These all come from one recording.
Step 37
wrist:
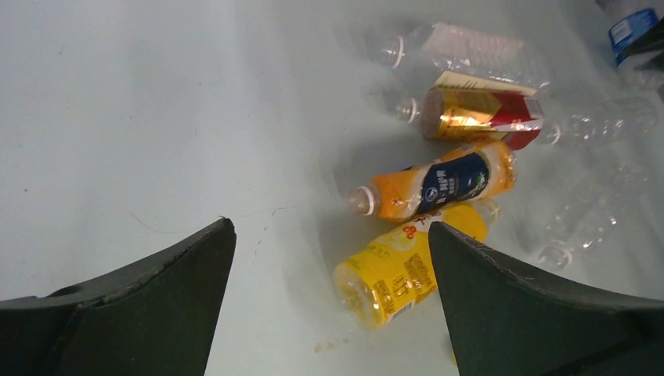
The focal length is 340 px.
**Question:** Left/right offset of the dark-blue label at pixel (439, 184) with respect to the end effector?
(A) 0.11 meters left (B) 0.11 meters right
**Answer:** B

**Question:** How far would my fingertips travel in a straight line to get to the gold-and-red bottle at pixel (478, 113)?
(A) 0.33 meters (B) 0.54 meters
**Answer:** A

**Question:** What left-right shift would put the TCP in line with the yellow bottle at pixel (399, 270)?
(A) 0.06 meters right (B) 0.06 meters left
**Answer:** A

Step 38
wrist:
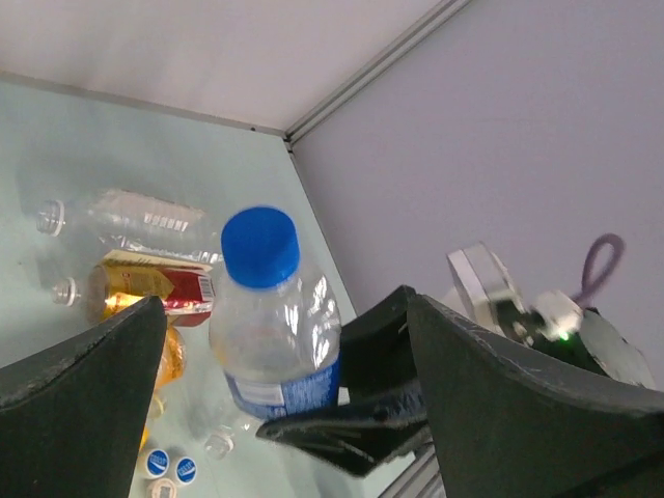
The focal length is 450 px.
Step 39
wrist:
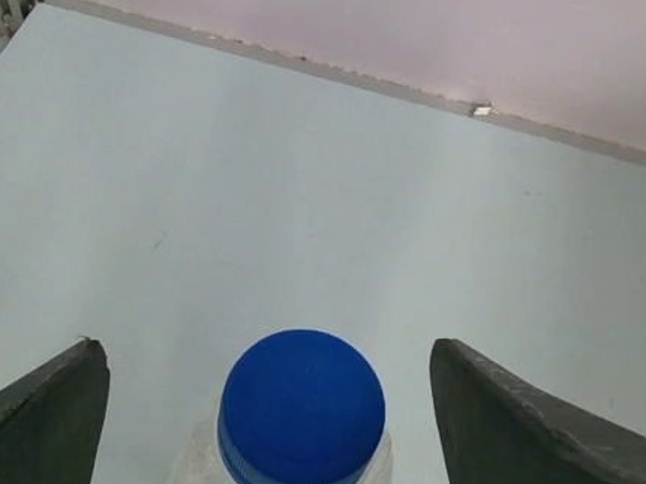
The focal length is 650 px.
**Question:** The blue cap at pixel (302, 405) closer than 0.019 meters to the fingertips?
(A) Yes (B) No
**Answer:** B

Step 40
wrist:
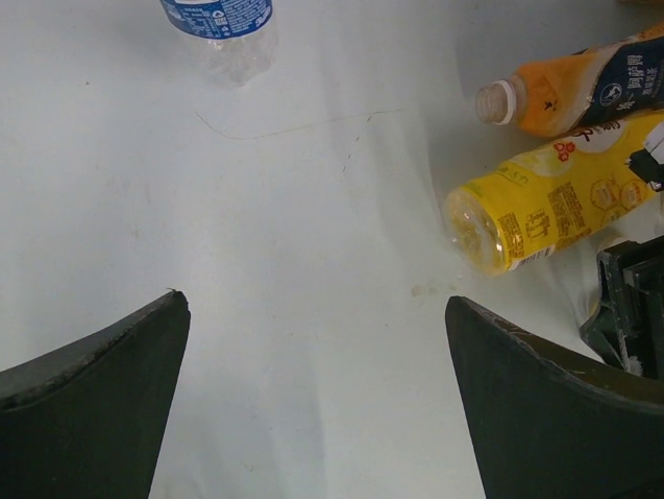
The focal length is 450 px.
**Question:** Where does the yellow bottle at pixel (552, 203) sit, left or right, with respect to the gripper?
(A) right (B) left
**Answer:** A

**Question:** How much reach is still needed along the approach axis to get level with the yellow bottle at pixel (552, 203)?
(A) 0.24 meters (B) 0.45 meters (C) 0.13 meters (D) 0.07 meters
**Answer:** C

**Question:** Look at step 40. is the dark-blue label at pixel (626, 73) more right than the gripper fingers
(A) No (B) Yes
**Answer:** B

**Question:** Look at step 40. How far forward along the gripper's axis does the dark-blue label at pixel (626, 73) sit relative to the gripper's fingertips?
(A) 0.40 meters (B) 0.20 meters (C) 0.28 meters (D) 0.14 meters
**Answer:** B

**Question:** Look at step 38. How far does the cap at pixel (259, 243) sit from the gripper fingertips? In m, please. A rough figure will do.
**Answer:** 0.03 meters

